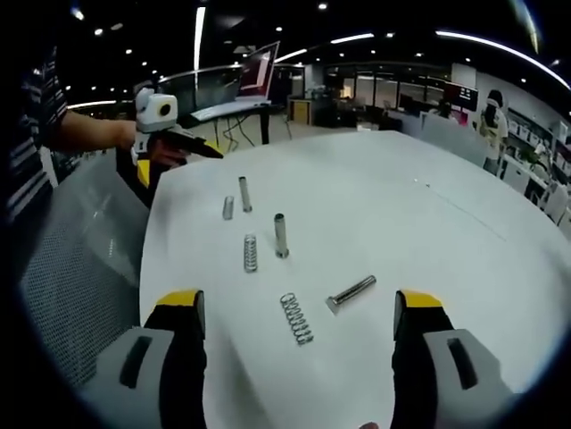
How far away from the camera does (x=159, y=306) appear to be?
65mm

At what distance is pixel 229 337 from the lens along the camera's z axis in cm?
14.3

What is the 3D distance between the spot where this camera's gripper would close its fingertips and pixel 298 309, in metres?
0.056

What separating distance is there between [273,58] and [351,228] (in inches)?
24.54

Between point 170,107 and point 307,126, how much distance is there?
16.591 ft

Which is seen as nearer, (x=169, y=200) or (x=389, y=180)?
(x=169, y=200)

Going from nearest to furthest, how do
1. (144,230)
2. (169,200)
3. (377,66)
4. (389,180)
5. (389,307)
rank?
(389,307), (144,230), (169,200), (389,180), (377,66)

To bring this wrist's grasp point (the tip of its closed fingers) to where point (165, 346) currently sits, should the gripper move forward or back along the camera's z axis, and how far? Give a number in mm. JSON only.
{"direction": "back", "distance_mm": 83}

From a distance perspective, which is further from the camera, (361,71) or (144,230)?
(361,71)

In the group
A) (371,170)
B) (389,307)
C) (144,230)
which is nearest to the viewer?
(389,307)

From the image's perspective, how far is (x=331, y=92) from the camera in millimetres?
4587

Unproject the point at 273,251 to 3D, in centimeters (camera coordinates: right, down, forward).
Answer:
(-2.5, 5.0, 23.7)

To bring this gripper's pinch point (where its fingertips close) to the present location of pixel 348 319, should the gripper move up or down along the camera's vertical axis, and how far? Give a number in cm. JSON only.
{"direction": "down", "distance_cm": 4.2}

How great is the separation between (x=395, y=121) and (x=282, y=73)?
135.39 inches

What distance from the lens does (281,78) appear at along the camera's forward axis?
4.551 metres

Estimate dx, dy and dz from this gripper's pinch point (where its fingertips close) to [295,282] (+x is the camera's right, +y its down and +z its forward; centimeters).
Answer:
(-0.1, 1.5, 7.2)

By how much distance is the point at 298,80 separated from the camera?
185.09 inches

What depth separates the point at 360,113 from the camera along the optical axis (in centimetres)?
485.0

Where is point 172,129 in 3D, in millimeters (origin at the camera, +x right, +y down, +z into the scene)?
(-228, -157, 281)

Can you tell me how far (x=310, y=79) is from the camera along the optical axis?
4740 mm

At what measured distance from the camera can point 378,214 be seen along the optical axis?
29.4 cm

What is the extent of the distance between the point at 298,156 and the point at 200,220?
0.338m

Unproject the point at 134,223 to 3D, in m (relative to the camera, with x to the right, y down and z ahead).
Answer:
(-0.297, 0.022, 0.262)

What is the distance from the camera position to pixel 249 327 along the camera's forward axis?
153 millimetres

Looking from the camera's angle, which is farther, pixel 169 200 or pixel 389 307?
pixel 169 200

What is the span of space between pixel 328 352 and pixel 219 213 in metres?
0.268

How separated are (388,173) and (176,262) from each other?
48.9 cm
